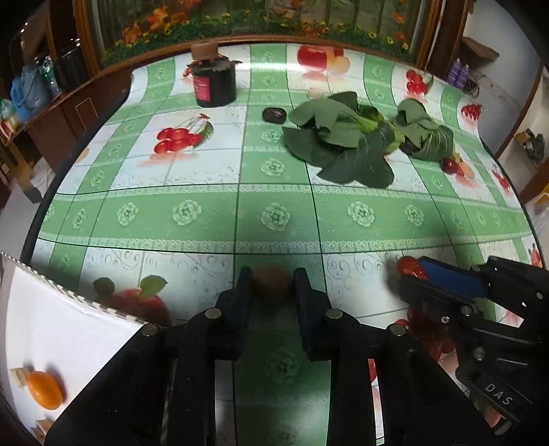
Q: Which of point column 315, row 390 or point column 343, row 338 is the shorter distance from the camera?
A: Point column 343, row 338
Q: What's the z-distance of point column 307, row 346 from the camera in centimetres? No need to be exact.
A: 7 centimeters
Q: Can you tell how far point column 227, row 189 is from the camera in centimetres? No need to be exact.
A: 17 centimeters
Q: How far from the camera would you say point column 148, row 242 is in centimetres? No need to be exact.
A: 14 centimeters
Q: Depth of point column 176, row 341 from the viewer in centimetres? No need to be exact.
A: 7 centimeters
